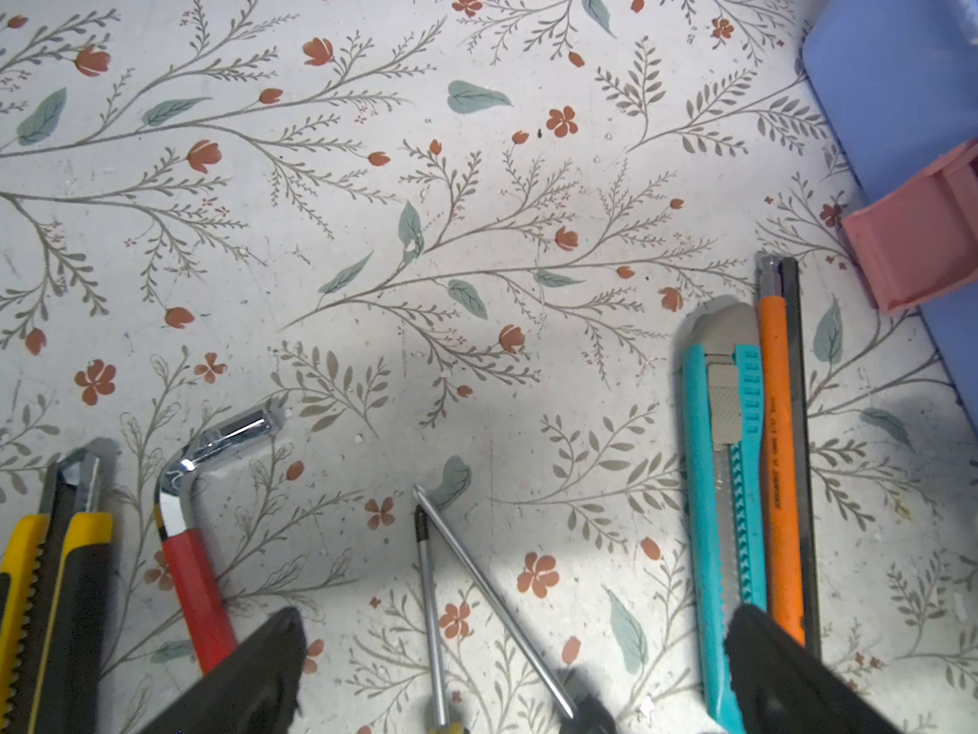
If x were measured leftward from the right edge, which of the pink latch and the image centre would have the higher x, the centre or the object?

The centre.

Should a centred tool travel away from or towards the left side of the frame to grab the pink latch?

Away from.

